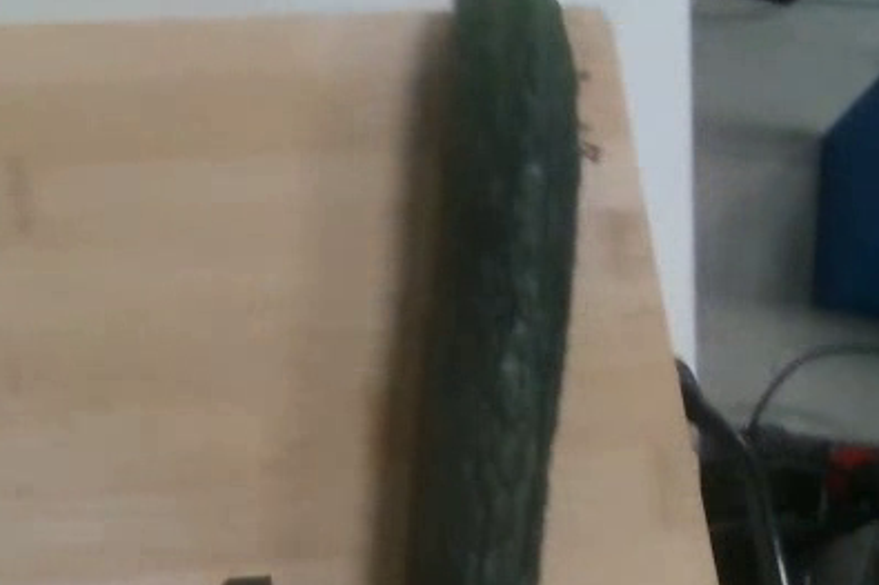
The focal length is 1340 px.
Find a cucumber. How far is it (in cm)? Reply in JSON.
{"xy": [508, 359], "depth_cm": 33.8}
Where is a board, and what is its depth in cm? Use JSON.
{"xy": [5, 290], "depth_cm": 36.4}
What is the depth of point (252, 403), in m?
0.362
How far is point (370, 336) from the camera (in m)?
0.372
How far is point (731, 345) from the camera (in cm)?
105.4
